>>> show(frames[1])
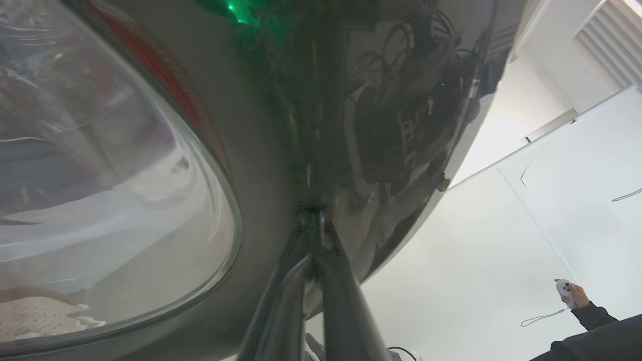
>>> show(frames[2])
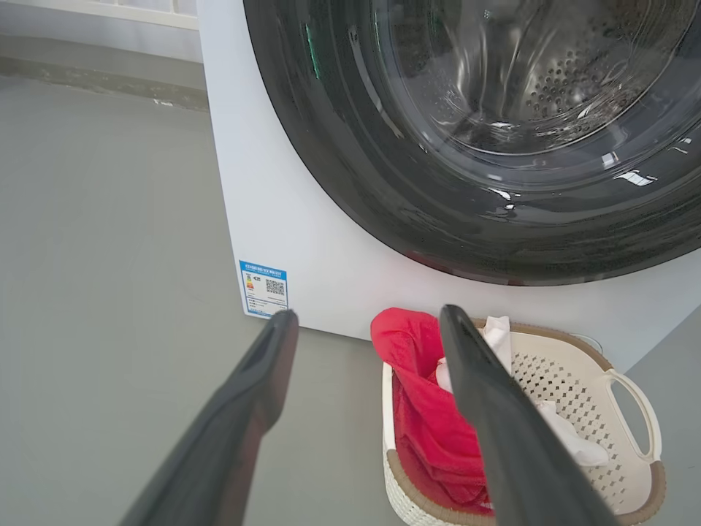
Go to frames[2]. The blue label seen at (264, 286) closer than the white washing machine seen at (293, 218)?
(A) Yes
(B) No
B

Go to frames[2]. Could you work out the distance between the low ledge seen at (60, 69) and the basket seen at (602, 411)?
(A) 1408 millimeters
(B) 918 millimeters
A

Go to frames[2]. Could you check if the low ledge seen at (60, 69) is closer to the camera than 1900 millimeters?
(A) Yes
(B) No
A

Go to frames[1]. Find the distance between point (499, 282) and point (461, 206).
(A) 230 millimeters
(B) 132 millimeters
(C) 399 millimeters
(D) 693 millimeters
C

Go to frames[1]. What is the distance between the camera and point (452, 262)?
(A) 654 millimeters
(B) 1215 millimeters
B

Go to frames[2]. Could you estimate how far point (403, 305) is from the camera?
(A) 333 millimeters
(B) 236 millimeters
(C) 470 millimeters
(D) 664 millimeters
C

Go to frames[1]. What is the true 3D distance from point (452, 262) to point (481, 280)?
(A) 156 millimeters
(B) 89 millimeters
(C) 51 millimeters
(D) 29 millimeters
A

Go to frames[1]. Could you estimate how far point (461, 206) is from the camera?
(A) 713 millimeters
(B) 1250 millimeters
B

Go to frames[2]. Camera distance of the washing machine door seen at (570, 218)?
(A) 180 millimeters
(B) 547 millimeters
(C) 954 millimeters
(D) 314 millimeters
D

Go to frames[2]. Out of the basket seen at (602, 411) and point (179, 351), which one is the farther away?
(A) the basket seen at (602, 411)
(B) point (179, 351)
B

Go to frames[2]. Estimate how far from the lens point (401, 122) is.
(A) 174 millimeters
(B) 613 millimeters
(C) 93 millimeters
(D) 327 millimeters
D

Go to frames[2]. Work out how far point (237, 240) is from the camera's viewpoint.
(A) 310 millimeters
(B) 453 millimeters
B

